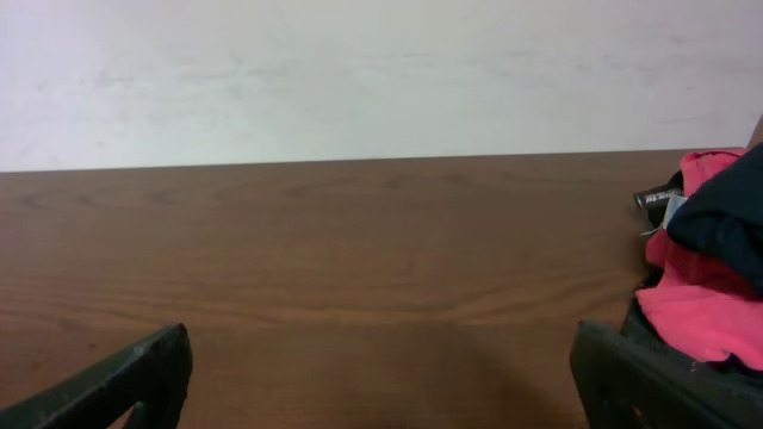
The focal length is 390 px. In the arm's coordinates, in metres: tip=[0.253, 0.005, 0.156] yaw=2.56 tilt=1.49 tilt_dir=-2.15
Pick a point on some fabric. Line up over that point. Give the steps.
Fabric: pixel (703, 305)
Spot straight below the gripper: below the image
Gap right in the image ~ 0.229 m
Gap up in the image ~ 0.146 m
Image right, in the arm's axes = (cos(yaw), sin(yaw)) = (cos(2.56), sin(2.56)) = (-0.836, 0.549)
Image up, in the arm's axes = (-sin(yaw), cos(yaw)) = (-0.549, -0.836)
Move = gap right * image right + gap up * image up = 0.229 * (-0.836, 0.549) + 0.146 * (-0.549, -0.836) = (-0.272, 0.004) m
Goal = tip + move = (0.253, 0.005) + (-0.272, 0.004) = (-0.019, 0.009) m
Distance to move = sqrt((-0.272)**2 + 0.004**2) = 0.272 m
Already lined up (within 0.02 m)? 0.272 >= 0.02, so no
